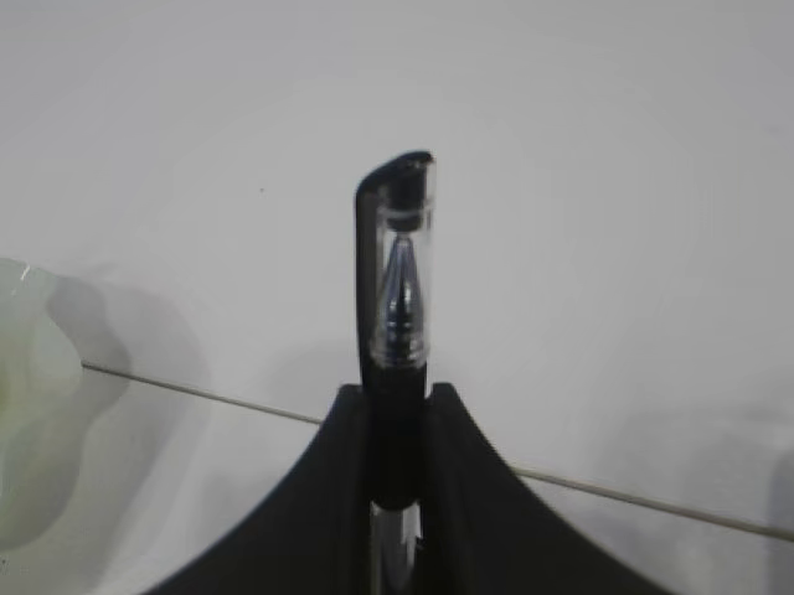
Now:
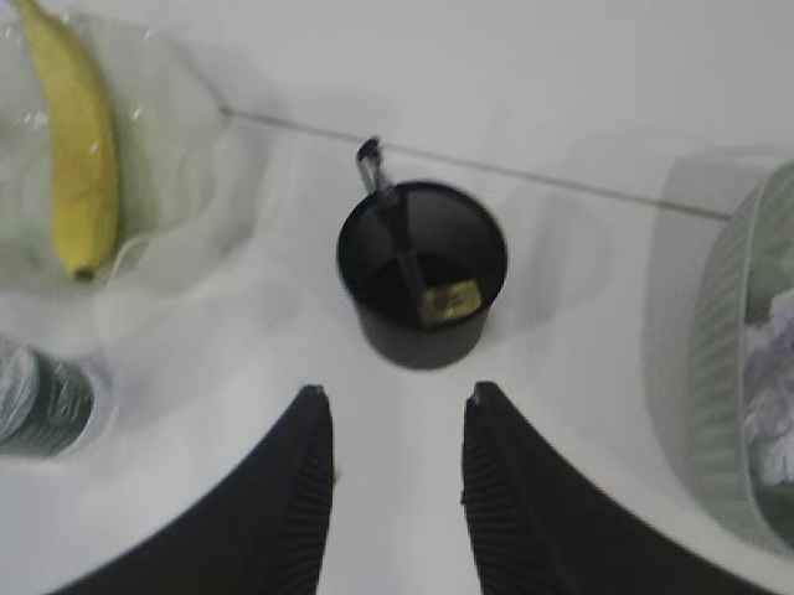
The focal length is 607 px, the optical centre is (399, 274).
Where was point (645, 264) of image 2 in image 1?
out of view
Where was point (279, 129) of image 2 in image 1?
[190, 398]
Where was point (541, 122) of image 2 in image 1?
[560, 389]
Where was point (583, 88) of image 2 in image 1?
[615, 343]
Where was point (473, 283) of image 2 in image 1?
out of view
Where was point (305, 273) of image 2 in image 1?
out of view
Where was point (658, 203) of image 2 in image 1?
[765, 523]
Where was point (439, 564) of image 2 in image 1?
out of view
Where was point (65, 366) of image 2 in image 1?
out of view
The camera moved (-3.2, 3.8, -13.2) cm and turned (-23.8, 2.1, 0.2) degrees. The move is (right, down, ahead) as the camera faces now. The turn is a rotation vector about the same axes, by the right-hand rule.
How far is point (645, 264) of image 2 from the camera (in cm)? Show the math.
In image 1: out of view, so can't triangulate
Estimated depth ≈ 39.3 cm
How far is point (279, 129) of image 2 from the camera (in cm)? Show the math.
In image 1: (190, 398)
Lens distortion: small
Corrected for the turn = (190, 398) rotated by (23.8, -2.1, -0.2) degrees = (164, 143)
Shift in x = 164 - 279 = -115 px
Pixels from centre = 164 - 399 = -235 px
Depth = (focal length × move right - pixels from centre × move ahead) / shift = (607 × (-3.2) - (-235) × (-13.2)) / (-115) = (-1942.4 - 3102) / (-115) = -5044.4 / (-115) = 43.9 cm
